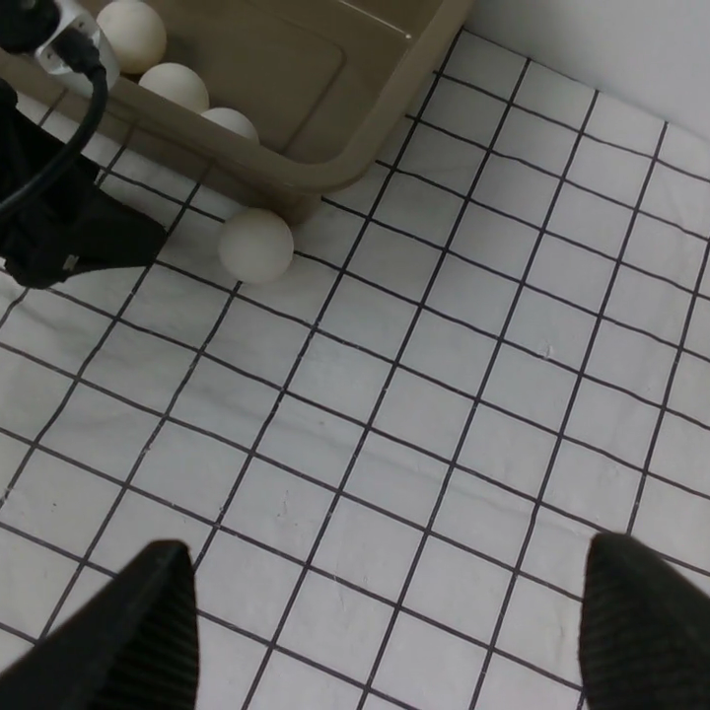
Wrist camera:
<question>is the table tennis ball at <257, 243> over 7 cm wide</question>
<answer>no</answer>
